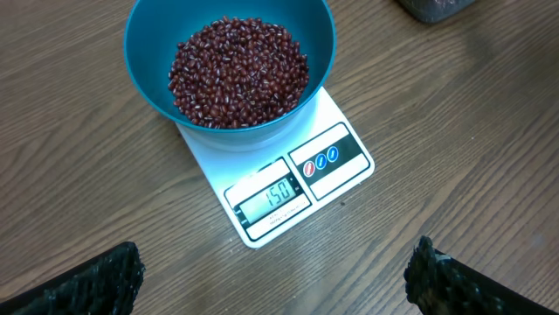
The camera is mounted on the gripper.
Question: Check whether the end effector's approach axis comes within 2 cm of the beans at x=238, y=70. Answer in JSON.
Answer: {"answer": false}

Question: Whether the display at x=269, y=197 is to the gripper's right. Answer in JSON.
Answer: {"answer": false}

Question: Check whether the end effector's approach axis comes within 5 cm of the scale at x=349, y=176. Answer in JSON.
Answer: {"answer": false}

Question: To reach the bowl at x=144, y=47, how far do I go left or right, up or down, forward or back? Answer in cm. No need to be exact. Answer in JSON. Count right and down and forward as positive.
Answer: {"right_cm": -12, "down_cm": -5, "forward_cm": 19}

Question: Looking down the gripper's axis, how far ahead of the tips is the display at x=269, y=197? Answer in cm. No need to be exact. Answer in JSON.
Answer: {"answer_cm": 16}

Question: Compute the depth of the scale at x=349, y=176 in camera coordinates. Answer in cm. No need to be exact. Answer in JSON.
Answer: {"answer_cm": 28}

